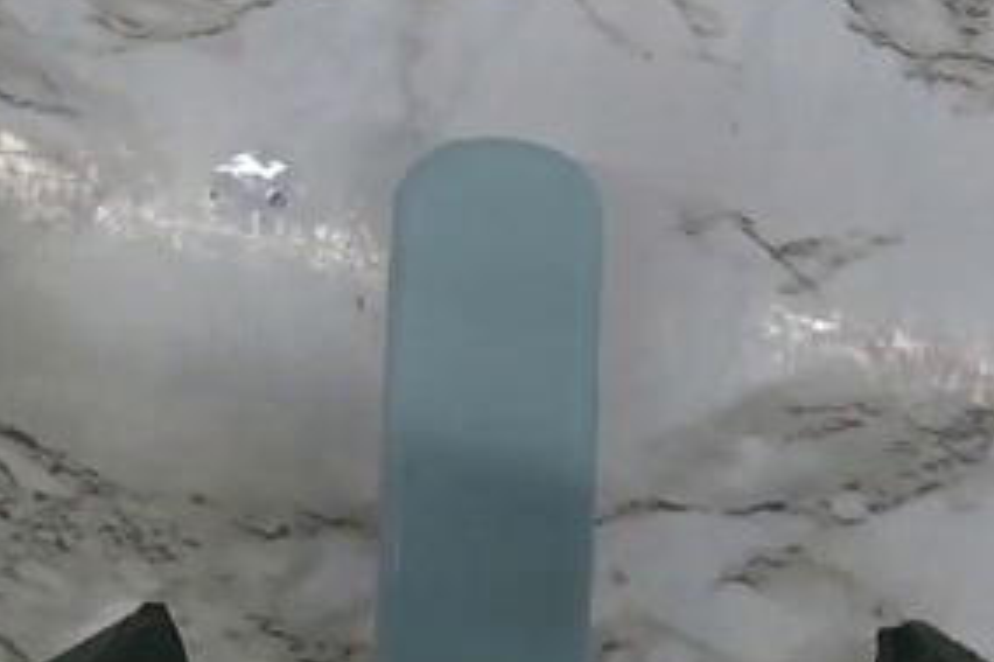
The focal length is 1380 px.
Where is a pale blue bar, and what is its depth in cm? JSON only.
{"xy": [498, 222], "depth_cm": 17.5}
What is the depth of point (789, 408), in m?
0.220
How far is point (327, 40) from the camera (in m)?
0.204
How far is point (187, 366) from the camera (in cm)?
21.1
